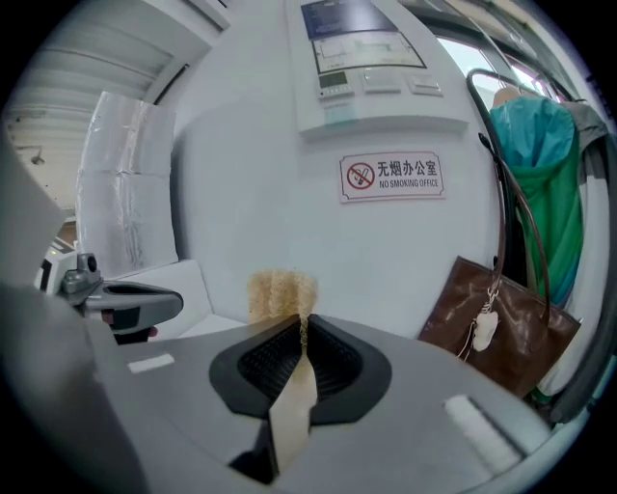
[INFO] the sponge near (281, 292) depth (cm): 12
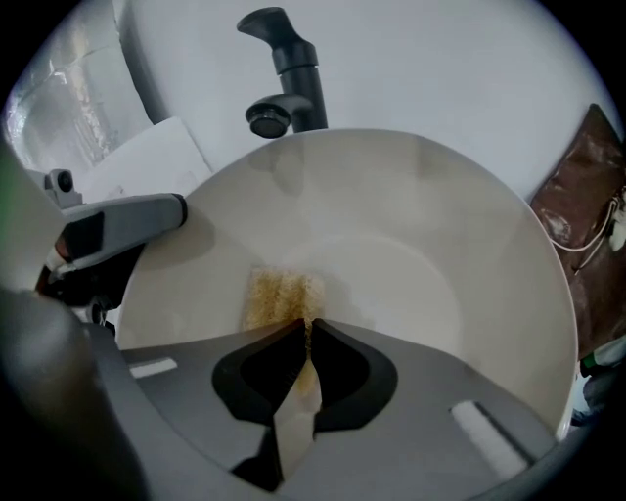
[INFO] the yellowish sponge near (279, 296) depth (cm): 11
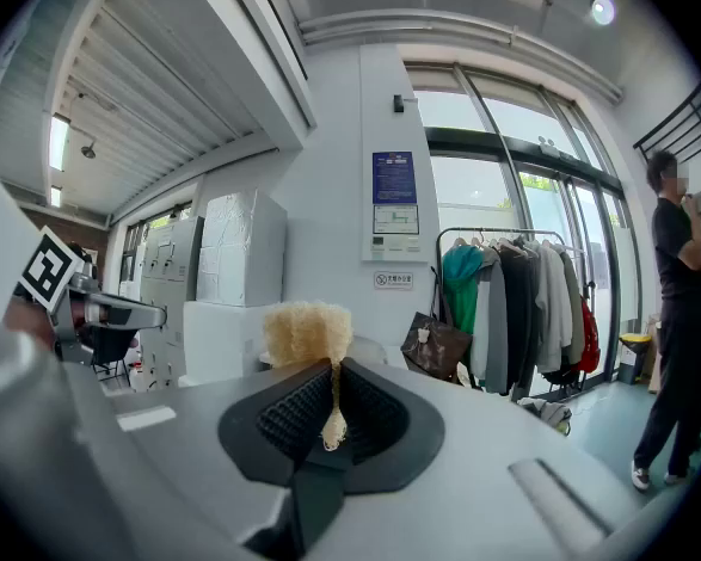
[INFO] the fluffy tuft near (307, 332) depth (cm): 11
